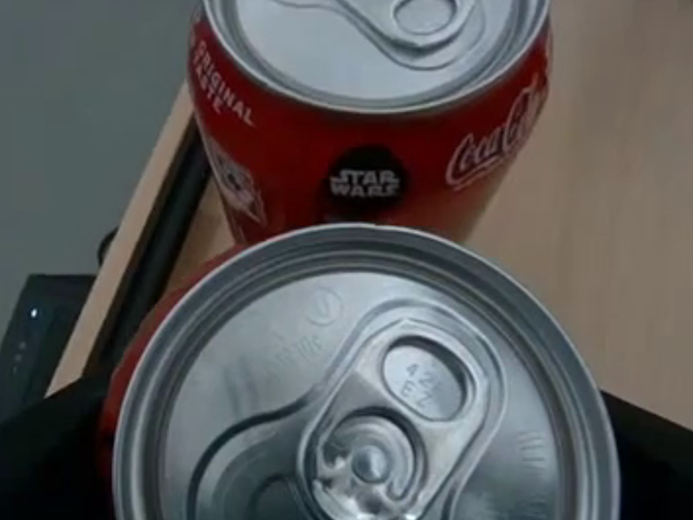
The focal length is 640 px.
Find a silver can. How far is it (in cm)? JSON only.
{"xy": [368, 466], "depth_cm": 6.5}
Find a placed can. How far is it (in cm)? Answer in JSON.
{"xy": [368, 65], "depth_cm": 9.4}
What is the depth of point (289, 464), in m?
0.065
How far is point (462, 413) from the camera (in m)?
0.066
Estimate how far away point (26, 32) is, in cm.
145.0
